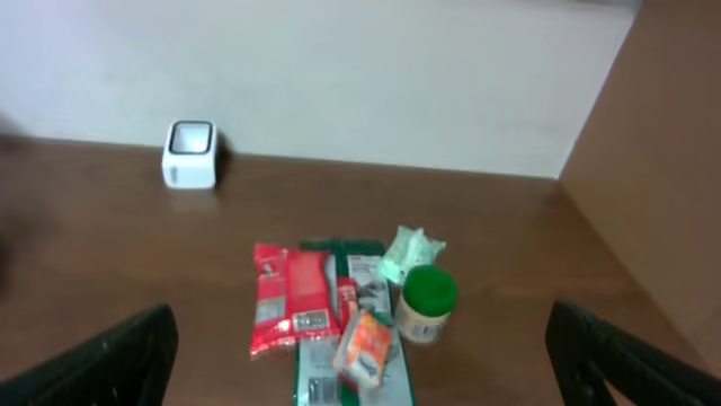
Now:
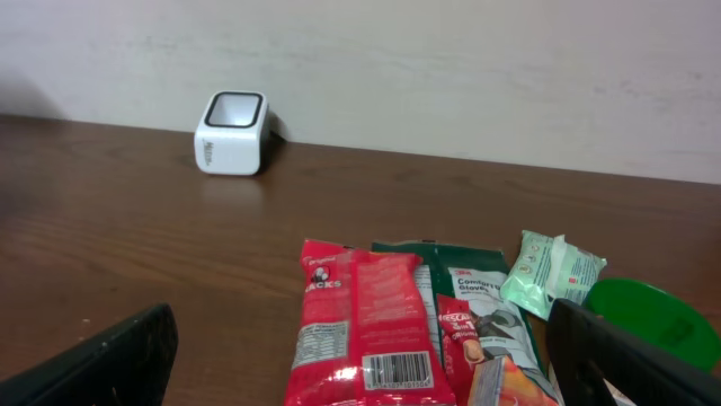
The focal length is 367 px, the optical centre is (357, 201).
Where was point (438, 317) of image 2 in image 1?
[337, 288]
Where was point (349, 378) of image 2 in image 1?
[286, 326]
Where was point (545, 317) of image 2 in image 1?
[399, 283]
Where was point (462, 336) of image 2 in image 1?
[348, 299]
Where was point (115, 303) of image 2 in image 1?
[136, 295]
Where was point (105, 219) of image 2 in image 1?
[105, 234]
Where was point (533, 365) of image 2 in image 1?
[386, 310]
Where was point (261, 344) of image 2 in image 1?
[234, 312]
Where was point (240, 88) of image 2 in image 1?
[193, 116]
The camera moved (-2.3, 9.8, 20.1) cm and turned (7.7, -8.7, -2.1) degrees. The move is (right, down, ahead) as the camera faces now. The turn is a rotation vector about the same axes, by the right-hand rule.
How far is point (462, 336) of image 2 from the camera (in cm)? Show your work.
Same point in image 1: (348, 299)
Lens distortion: small
Without the rotation = (348, 299) rotated by (-7.7, 8.7, 2.1) degrees = (400, 356)
Shift in x = 400 - 462 = -62 px
Pixels from centre = 400 - 357 = 43 px
Depth = (focal length * move right - pixels from centre * move ahead) / shift = (367 * (-2.3) - 43 * 20.1) / (-62) = (-844.1 - 864.3) / (-62) = -1708.4 / (-62) = 27.6 cm
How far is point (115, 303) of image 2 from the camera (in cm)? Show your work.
Same point in image 1: (136, 295)
Lens distortion: small
Without the rotation = (136, 295) rotated by (-7.7, 8.7, 2.1) degrees = (195, 333)
Shift in x = 195 - 115 = 80 px
Pixels from centre = 195 - 357 = -162 px
Depth = (focal length * move right - pixels from centre * move ahead) / shift = (367 * (-2.3) - (-162) * 20.1) / 80 = (-844.1 - (-3256.2)) / 80 = 2412.1 / 80 = 30.2 cm
